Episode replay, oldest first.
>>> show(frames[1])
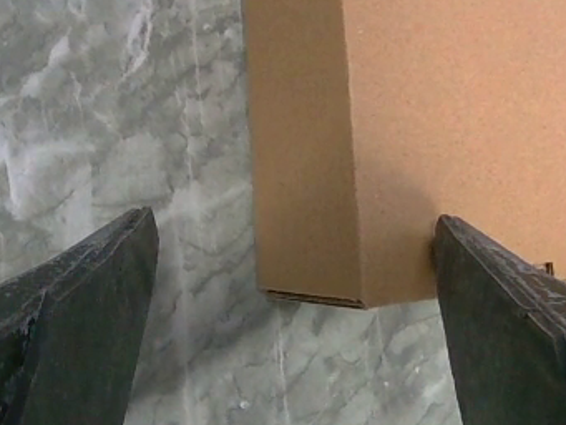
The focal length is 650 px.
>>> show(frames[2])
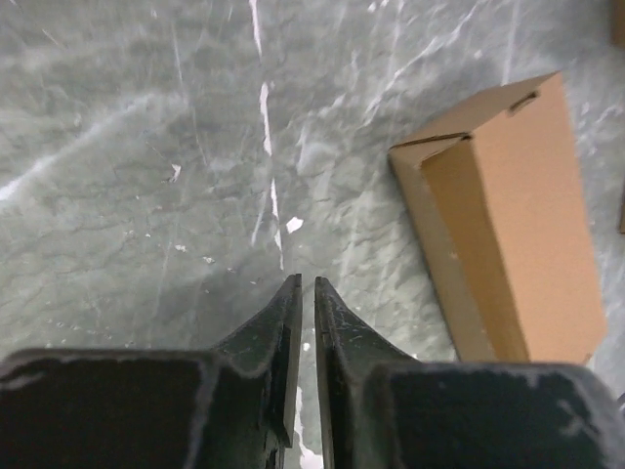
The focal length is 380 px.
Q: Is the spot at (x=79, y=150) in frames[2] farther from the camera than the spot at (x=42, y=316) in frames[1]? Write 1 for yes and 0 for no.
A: 1
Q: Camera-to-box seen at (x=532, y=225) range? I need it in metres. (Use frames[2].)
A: 0.198 m
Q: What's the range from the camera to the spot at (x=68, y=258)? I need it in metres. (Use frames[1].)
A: 0.113 m
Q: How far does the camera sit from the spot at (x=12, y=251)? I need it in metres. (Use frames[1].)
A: 0.159 m
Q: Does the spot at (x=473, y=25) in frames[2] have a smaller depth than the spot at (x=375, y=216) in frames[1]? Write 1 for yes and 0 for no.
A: 0
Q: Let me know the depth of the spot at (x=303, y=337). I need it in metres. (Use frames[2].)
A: 0.186 m
